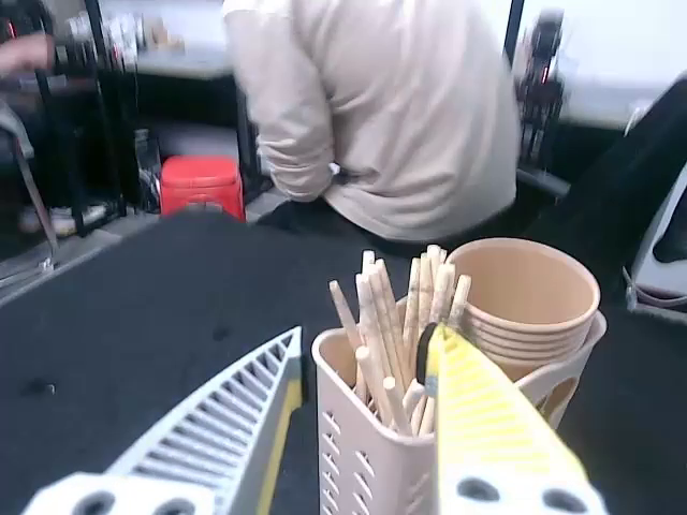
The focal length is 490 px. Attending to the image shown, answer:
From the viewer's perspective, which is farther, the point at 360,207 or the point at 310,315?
the point at 360,207

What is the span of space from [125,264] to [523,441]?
22.62 inches

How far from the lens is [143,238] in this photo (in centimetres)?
64.1

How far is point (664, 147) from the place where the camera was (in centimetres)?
51.9

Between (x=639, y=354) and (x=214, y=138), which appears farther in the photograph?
(x=214, y=138)

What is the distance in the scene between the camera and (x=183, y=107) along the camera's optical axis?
204.2cm

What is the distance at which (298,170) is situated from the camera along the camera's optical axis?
0.661 m

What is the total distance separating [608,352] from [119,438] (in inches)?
18.02

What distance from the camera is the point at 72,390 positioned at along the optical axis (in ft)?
1.363

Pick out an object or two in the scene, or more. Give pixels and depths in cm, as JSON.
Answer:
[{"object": "basket", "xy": [365, 461], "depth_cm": 21.8}]

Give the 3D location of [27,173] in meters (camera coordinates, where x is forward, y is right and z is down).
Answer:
(1.700, -1.056, -0.271)

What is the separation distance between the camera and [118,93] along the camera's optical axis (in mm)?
2003

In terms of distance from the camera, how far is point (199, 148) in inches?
83.52

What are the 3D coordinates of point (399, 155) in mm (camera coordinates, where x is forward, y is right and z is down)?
(609, 86, -120)

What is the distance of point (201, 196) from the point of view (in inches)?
61.45

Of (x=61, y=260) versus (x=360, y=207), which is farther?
(x=61, y=260)

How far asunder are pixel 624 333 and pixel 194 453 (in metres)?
0.552

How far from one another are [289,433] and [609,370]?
1.020 ft
